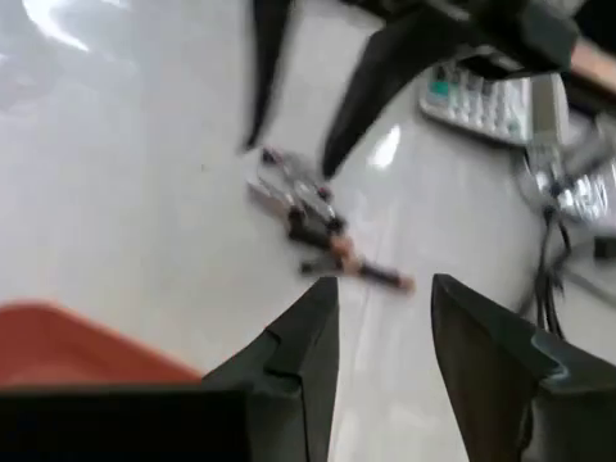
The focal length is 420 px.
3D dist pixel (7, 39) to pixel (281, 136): 0.215 m
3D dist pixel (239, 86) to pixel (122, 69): 0.091 m
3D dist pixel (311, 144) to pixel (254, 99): 0.212 m
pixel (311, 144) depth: 0.354 m
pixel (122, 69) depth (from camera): 0.345 m
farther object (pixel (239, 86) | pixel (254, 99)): Pixel (239, 86)
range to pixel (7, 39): 0.334 m
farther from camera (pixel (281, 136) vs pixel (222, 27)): Pixel (222, 27)
